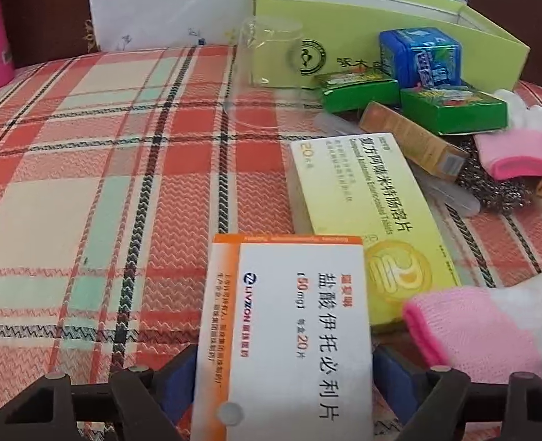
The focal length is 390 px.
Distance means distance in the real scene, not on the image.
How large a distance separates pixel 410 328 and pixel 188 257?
118 millimetres

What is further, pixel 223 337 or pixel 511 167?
pixel 511 167

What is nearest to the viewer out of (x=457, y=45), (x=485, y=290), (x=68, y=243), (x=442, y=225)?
(x=485, y=290)

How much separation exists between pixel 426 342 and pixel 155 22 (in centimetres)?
45.4

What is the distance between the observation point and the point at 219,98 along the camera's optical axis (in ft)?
1.052

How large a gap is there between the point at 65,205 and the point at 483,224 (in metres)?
0.280

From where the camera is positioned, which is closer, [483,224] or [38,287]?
[38,287]

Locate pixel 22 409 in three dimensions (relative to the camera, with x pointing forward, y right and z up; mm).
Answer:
(73, -63, -45)

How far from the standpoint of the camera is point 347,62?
32.1 centimetres

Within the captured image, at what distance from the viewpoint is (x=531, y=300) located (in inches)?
6.53

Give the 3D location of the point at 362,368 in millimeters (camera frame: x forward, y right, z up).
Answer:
(123, 32, -51)

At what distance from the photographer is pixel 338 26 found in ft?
0.967

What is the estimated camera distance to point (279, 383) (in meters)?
0.121

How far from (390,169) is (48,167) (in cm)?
23.7

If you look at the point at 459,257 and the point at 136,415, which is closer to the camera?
the point at 136,415

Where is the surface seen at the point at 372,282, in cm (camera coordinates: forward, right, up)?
(17.2, 4.7, -2.8)

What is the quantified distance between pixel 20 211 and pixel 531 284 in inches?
12.63

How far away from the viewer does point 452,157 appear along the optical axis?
0.739ft

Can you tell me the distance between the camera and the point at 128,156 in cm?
26.1

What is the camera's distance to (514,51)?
0.302m

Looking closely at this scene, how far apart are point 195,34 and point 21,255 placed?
355mm

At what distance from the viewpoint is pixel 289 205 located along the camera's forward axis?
0.770ft

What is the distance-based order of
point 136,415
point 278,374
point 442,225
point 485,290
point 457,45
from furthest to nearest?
1. point 457,45
2. point 442,225
3. point 485,290
4. point 278,374
5. point 136,415
